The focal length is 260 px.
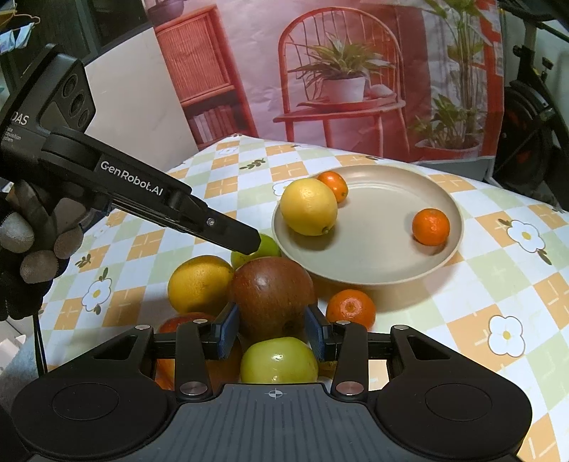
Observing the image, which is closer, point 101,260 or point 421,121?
point 101,260

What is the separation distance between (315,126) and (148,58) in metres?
0.787

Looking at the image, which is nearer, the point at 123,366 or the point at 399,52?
the point at 123,366

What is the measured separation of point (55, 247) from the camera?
0.126 metres

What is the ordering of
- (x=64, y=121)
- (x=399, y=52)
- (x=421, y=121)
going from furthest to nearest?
1. (x=421, y=121)
2. (x=399, y=52)
3. (x=64, y=121)

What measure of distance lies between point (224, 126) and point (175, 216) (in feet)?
2.528

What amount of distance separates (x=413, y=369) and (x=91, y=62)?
1.443 m

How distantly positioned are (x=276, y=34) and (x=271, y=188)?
0.586 m

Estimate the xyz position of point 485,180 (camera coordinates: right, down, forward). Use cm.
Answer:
(100.1, -31.7, 91.4)

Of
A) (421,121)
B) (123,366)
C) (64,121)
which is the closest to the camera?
(123,366)

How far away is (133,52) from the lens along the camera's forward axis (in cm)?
79.2

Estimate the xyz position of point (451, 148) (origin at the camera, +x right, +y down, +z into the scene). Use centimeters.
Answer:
(70.7, -39.6, 81.6)

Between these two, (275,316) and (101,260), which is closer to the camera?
(275,316)

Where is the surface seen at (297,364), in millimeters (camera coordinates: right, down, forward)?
(13, 62, 132)

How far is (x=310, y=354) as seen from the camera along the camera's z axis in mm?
136

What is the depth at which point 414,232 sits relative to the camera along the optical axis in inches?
8.83

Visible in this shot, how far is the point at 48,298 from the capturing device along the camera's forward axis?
1.031ft

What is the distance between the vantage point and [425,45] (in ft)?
1.873

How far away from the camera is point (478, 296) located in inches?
6.73

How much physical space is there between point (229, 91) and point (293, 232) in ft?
2.162

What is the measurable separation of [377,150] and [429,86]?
0.323 metres

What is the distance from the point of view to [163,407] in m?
0.048

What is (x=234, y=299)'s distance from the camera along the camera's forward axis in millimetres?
146
